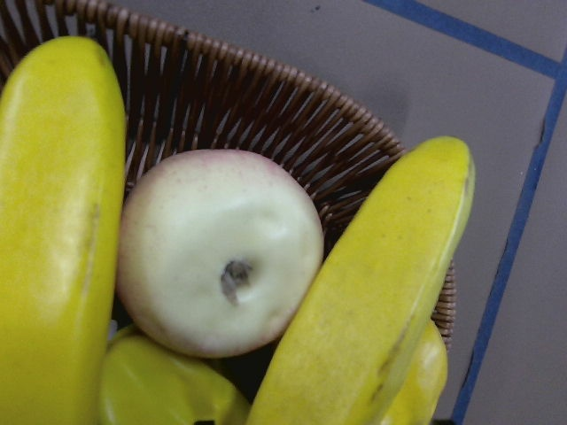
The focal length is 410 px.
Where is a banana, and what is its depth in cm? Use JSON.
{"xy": [339, 365], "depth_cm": 12.1}
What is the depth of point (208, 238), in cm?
13.1
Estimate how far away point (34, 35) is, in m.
0.151
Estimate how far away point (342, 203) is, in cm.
20.5
